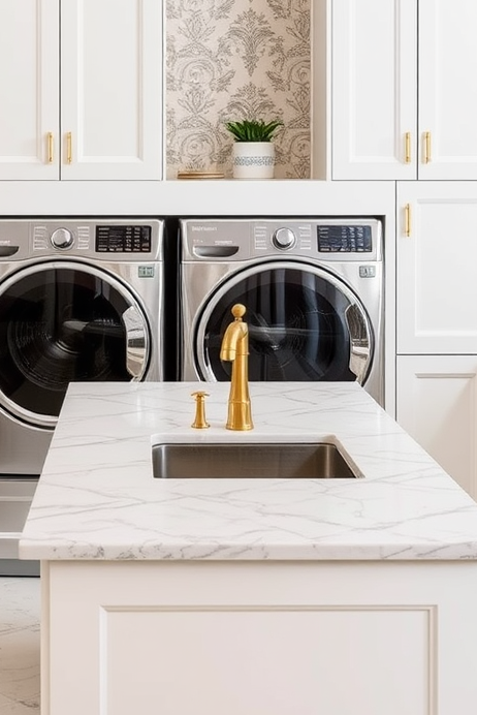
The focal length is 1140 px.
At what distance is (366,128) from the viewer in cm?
373

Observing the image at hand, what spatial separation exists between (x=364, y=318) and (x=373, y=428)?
51.7 inches

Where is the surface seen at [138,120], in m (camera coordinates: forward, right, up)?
(3.68, -0.33, 0.78)

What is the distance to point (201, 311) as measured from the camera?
366 cm

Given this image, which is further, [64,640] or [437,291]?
[437,291]

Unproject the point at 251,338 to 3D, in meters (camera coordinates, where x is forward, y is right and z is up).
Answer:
(3.71, 0.04, 0.06)

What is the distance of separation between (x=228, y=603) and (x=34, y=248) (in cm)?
206

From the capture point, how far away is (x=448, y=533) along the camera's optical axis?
178 centimetres

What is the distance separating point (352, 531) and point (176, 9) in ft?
8.75

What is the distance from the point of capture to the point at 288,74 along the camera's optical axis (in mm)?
4035

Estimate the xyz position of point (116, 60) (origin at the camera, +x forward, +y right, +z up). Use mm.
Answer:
(3650, -401, 974)

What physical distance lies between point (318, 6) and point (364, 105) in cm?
42

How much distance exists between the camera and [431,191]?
12.3 ft

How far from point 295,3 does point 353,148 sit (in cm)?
67

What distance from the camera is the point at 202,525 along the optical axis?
181cm

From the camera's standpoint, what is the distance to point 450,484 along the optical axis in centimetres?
204

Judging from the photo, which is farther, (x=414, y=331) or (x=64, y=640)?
(x=414, y=331)

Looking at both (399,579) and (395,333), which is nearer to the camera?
(399,579)

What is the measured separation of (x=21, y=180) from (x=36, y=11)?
555 millimetres

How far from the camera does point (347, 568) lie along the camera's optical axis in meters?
1.81

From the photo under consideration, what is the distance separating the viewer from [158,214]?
12.1 ft
